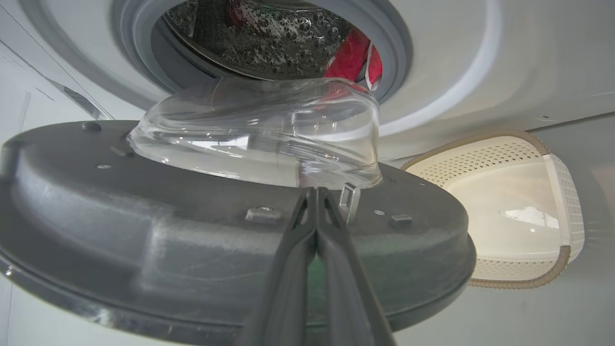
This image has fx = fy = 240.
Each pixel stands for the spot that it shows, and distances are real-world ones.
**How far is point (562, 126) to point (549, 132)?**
20 millimeters or so.

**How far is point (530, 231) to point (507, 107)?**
257 millimeters or so.

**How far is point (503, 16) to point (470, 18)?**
24 millimeters or so.

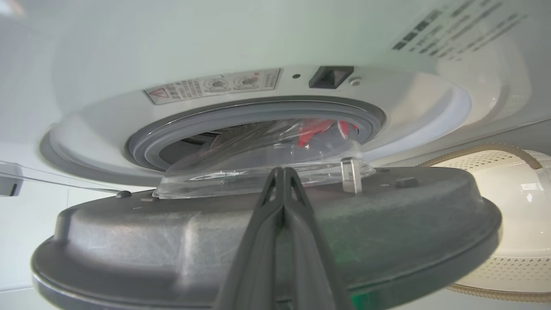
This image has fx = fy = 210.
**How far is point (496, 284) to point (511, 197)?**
158 millimeters or so.

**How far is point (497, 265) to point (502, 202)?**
119 millimeters or so.

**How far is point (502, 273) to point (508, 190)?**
150 millimeters or so.

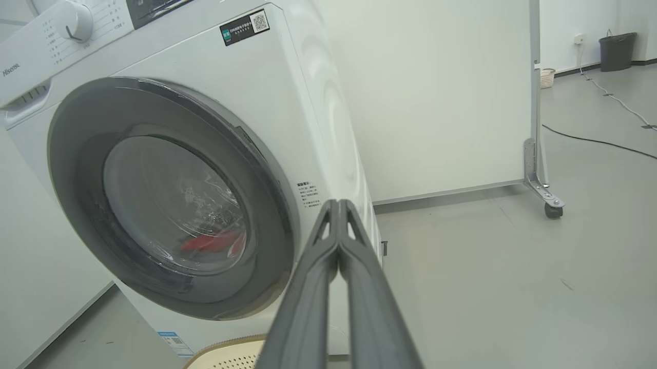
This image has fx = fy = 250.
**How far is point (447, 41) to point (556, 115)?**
1501 millimeters or so.

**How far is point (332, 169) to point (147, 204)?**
415 millimeters or so.

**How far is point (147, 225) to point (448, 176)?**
999 millimeters or so.

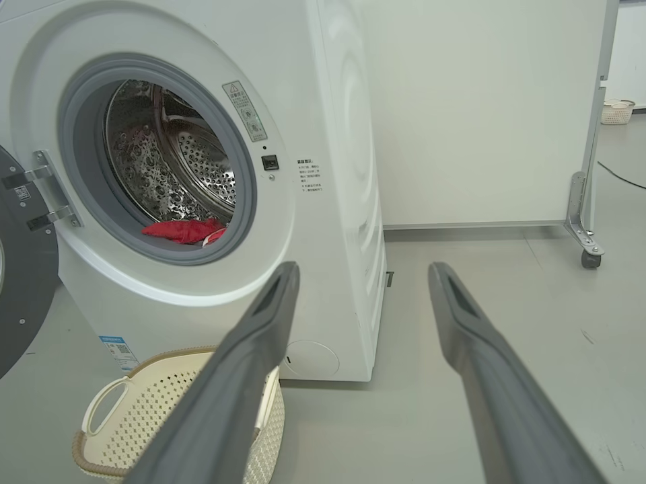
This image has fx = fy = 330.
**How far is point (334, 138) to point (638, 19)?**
3376 millimeters or so.

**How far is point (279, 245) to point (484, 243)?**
869 millimeters or so.

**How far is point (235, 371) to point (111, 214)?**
661 millimeters or so.

